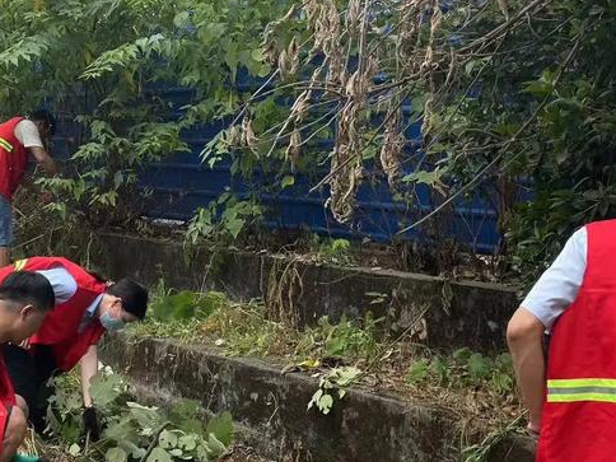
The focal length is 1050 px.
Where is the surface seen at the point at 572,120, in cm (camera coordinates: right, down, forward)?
(96, -40, 403)

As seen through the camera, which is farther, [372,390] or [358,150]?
[372,390]

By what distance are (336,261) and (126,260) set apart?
203 cm

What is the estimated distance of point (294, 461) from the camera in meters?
4.99

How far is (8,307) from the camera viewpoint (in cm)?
380

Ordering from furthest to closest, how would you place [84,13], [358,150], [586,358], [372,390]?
[84,13] → [372,390] → [358,150] → [586,358]

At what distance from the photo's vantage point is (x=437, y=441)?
4.34 m

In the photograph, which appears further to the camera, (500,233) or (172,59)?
(172,59)

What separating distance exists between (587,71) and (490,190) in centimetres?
103

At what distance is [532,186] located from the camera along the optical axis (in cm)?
459

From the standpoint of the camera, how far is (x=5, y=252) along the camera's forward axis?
288 inches

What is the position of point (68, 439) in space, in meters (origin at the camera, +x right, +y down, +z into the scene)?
(-1.12, 0.97, 4.76)

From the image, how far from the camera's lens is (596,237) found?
2670 mm

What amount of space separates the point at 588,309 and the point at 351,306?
3065 millimetres

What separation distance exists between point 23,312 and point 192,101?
377 centimetres

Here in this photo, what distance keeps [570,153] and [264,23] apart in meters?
2.45

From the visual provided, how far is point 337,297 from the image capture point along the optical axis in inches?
225

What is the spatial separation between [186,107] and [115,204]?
84cm

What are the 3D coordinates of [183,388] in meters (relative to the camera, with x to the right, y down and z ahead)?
(-0.68, 0.87, 5.69)

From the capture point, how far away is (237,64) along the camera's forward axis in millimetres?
6207

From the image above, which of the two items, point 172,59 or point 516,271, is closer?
point 516,271

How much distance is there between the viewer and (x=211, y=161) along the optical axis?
6.23 m

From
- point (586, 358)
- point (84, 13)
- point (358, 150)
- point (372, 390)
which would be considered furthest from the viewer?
point (84, 13)
